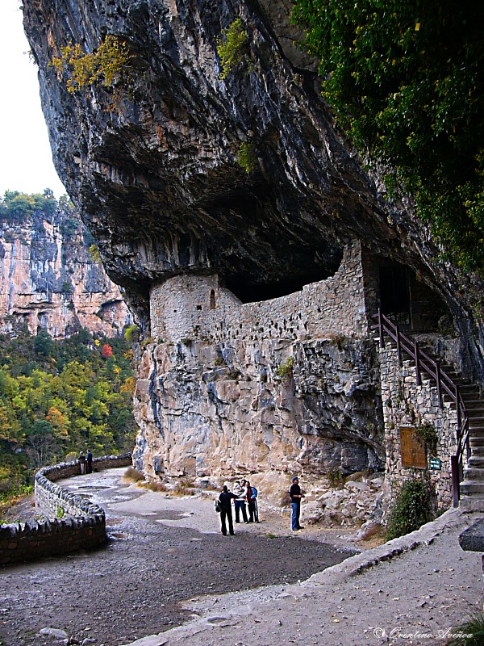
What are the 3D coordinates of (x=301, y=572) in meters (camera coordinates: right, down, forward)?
(1.02, 4.27, 9.41)

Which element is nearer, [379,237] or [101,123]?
[379,237]

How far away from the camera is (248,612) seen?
19.2 feet

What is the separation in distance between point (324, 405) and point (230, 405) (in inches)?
204

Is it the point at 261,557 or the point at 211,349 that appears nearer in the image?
the point at 261,557

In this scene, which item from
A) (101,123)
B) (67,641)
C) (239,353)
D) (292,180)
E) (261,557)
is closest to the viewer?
(67,641)

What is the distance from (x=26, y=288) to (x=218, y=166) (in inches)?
2562

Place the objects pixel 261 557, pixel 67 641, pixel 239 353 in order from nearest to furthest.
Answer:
pixel 67 641 → pixel 261 557 → pixel 239 353

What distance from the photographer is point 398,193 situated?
28.0ft

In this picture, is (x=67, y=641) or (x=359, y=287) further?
(x=359, y=287)

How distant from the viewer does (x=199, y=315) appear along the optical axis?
68.0 feet

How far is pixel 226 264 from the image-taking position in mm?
20297

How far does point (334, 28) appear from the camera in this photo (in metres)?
7.35

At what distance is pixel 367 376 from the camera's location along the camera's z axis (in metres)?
13.3

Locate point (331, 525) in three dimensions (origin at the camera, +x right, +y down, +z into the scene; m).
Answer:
(2.19, 4.92, 13.34)

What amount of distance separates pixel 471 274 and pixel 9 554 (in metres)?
9.45

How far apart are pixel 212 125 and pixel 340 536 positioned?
32.9ft

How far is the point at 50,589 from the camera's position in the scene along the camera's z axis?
8.56 metres

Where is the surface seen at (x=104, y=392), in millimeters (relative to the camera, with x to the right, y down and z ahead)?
(-14770, 7407, 58875)

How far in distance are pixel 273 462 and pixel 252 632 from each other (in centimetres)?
1182

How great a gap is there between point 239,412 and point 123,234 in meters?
8.15

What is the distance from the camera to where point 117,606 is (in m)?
7.70

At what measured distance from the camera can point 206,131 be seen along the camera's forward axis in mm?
13773
